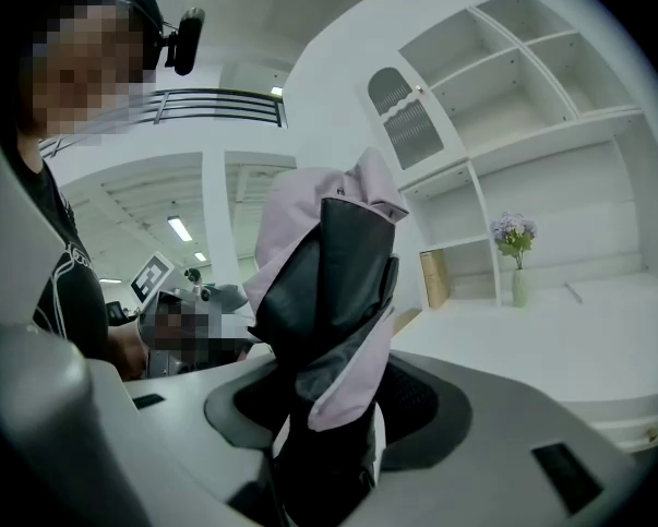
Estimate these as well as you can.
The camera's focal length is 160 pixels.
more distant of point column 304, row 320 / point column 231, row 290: point column 231, row 290
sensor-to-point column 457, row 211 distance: 0.632 metres
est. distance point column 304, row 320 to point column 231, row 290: 0.722 metres
